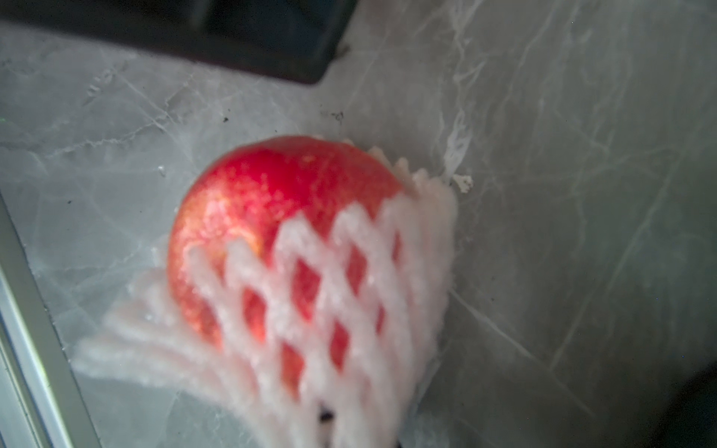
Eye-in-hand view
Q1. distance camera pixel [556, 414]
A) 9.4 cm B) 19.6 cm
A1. A) 9.4 cm

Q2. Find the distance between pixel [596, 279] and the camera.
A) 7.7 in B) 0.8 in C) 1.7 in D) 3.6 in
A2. D) 3.6 in

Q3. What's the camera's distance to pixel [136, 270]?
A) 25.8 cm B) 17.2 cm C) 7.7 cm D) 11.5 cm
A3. D) 11.5 cm

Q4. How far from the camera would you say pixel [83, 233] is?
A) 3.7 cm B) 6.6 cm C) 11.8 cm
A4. C) 11.8 cm

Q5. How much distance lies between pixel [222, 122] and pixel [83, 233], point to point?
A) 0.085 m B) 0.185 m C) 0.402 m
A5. A) 0.085 m

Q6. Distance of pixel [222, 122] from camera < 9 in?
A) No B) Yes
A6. B) Yes

